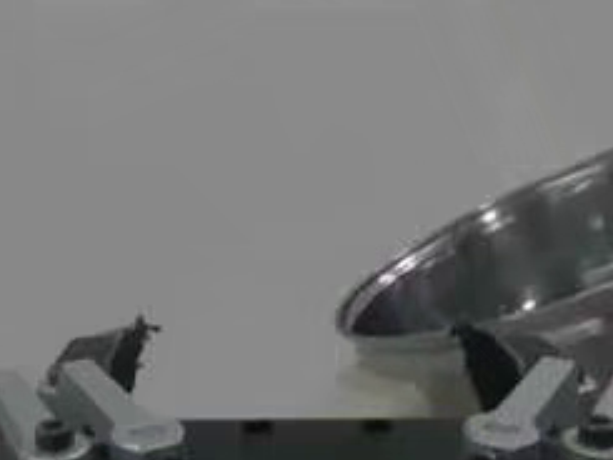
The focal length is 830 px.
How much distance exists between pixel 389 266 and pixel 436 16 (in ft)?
1.114

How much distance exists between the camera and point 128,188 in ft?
2.324

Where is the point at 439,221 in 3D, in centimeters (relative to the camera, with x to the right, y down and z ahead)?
(12.2, -1.0, 77.6)

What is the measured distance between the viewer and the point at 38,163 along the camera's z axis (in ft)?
2.261

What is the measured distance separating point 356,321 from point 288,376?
0.890 ft

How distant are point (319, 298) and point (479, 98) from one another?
24.5cm

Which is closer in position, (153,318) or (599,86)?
(153,318)

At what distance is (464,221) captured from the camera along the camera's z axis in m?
0.567

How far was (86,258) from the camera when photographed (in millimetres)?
700

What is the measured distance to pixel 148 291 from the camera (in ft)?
2.340

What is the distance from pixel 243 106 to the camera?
73.1 cm

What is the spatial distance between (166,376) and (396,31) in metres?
0.377

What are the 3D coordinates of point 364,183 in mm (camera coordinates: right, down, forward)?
(52, -44, 760)

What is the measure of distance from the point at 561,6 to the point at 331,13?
24.2 cm

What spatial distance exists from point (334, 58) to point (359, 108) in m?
0.052

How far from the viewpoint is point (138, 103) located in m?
0.708

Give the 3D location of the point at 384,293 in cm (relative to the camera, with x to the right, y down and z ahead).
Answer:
(4.7, 3.8, 52.1)

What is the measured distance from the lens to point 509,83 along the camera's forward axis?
80.0cm

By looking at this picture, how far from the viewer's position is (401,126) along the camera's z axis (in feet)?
2.524
